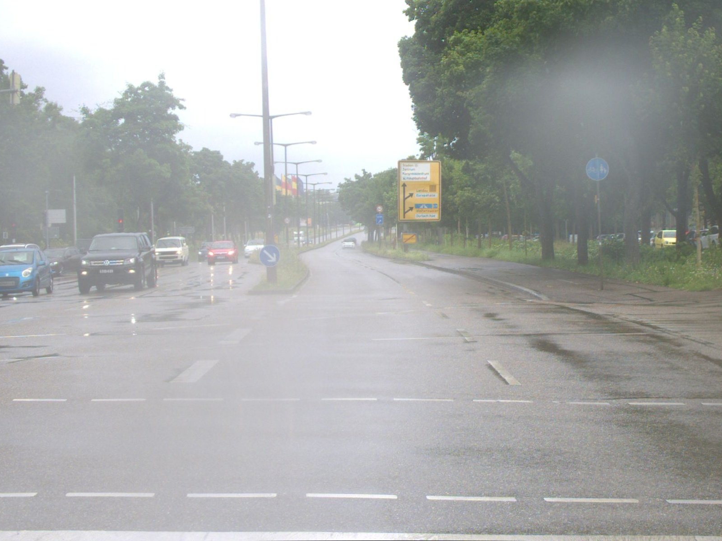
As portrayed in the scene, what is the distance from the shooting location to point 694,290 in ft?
126

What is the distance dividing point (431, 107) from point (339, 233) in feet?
86.9

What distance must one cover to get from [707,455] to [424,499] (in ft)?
9.39

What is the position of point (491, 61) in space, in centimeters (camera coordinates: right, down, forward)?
(491, -780, 5809)

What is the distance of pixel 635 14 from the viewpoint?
45.1m

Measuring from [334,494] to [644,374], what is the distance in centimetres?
841

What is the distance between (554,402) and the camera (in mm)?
14143

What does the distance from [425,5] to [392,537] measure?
62.3 meters

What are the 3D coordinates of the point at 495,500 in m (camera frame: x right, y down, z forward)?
(0.79, 1.34, 9.06)

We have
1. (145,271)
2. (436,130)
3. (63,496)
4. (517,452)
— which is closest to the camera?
(63,496)

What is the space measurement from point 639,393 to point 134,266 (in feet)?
110

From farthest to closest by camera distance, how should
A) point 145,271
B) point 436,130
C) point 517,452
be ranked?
point 436,130 → point 145,271 → point 517,452

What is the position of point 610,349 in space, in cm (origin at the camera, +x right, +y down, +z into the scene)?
(315, 99, 1950)

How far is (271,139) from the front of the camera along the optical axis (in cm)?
4189

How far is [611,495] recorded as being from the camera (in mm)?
9255

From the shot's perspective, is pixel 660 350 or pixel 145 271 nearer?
pixel 660 350

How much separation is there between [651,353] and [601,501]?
9.80m

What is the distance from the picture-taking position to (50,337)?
22855 millimetres

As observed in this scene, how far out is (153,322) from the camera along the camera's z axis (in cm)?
2655

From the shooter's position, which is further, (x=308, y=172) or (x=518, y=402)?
(x=308, y=172)

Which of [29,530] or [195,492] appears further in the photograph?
[195,492]

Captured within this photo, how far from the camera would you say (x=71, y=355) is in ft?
62.6

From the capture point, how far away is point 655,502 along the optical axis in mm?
9137
